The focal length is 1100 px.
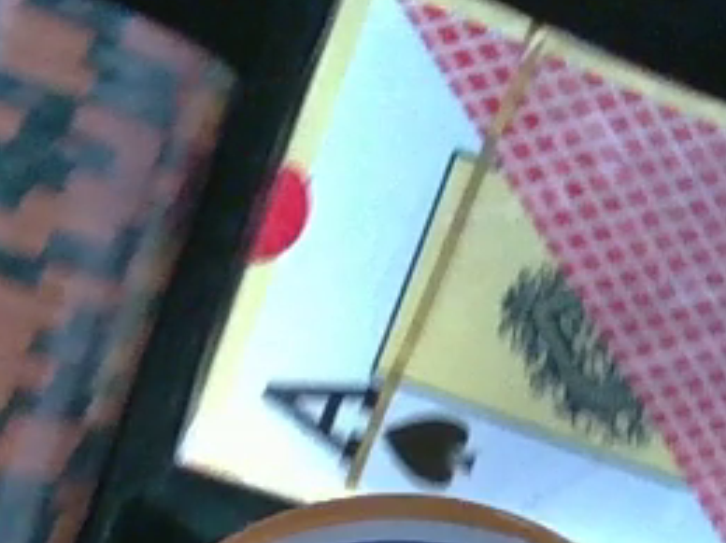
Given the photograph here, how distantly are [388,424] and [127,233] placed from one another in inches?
1.53

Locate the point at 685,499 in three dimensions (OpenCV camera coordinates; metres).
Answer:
(0.042, 0.029, 0.139)

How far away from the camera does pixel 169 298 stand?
138mm

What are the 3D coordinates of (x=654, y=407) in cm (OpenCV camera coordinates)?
(3.7, 1.7, 13.8)

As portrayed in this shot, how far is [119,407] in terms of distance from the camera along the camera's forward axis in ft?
0.434

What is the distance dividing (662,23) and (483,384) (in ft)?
0.159

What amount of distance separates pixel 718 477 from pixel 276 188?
0.067 meters

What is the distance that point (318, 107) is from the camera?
0.134m

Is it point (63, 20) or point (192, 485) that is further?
point (192, 485)

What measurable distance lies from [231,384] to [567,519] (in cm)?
4.6

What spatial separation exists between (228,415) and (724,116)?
0.071 metres

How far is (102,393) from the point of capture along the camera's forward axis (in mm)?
128

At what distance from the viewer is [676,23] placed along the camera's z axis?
0.135 metres

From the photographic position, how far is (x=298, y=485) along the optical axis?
0.444ft

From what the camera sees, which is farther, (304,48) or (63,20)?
(304,48)

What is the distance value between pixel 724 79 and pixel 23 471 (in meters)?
0.095

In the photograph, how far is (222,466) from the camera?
13.5 cm

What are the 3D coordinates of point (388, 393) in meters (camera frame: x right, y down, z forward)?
(0.003, 0.015, 0.135)

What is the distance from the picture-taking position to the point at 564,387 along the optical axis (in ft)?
0.448

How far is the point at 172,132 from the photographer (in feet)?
0.409
